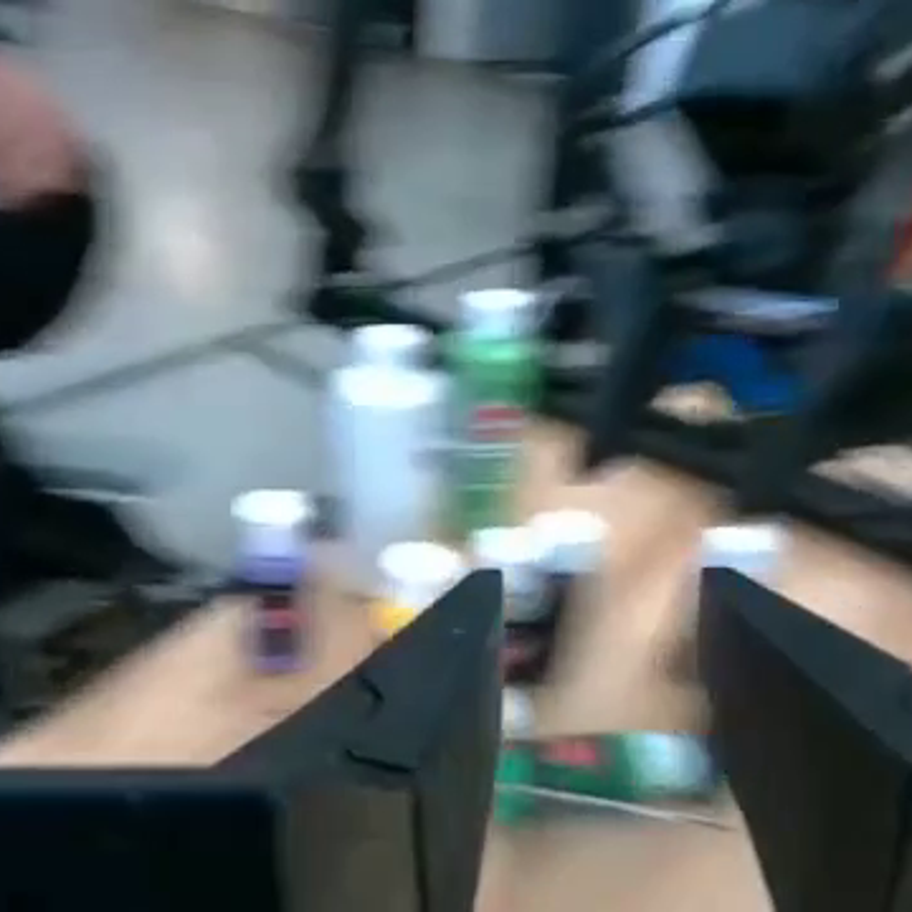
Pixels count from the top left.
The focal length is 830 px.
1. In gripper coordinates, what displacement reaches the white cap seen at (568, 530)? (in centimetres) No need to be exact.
Right: 1 centimetre, down: 12 centimetres and forward: 28 centimetres.
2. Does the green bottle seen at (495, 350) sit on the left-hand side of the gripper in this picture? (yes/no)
Yes.
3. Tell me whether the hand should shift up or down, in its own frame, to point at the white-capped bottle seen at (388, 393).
Down.
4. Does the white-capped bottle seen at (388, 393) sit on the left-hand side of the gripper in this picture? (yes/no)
Yes.
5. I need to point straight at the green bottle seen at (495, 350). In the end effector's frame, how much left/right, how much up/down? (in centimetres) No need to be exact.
Left: 3 centimetres and down: 6 centimetres.
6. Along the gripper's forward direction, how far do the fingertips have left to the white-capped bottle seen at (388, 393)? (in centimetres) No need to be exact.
~32 centimetres.
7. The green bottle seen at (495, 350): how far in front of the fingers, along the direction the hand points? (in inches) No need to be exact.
~15 inches.
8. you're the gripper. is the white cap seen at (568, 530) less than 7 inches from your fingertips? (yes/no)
No.
